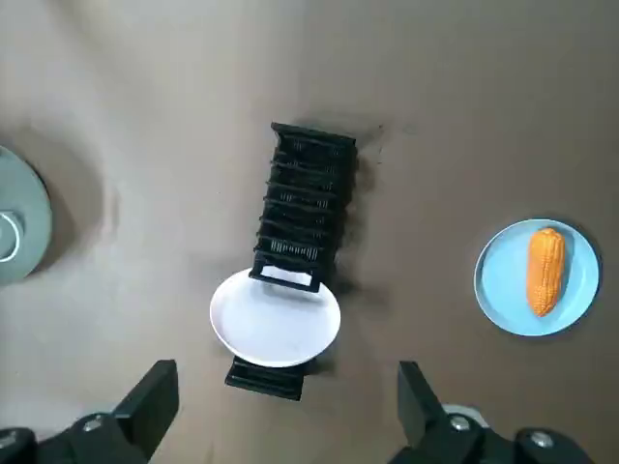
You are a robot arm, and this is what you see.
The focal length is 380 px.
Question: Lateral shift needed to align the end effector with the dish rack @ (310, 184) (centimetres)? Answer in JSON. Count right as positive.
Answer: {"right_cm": 0.7}

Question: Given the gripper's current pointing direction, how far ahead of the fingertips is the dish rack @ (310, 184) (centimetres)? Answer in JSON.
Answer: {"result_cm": 42.3}

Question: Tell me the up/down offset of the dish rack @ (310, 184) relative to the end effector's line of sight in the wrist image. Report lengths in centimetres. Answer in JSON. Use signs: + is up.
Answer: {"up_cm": 8.1}

